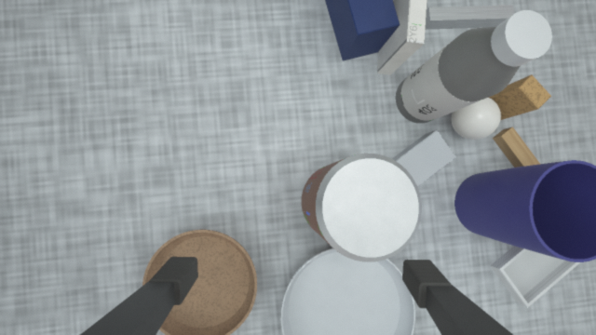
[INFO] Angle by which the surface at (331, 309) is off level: 0 degrees
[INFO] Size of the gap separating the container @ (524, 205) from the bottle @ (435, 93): 0.065 m
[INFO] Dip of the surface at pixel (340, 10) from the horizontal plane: 90 degrees
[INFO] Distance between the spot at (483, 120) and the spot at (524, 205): 0.096 m
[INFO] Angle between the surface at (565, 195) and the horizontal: 88 degrees
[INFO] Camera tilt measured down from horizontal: 84 degrees
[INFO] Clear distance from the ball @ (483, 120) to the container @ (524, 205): 0.033 m
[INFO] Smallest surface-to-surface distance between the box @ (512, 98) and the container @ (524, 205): 0.051 m
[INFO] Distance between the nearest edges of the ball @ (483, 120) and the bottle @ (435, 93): 0.004 m
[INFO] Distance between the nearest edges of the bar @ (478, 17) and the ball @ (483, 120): 0.079 m
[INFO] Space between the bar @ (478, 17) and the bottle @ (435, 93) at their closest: 0.048 m
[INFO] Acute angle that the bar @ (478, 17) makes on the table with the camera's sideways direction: 4 degrees
